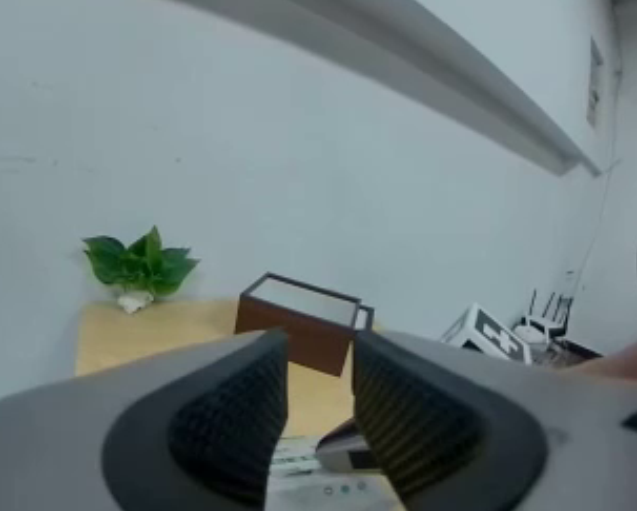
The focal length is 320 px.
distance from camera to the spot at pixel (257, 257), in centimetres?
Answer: 74.6 centimetres
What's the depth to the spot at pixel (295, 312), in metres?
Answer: 0.547 metres
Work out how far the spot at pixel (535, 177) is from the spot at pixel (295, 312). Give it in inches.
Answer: 63.8 inches
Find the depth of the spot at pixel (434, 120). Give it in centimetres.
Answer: 91.7 centimetres
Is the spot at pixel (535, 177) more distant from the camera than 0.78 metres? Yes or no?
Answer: yes
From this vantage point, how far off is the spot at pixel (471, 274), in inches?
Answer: 53.4 inches
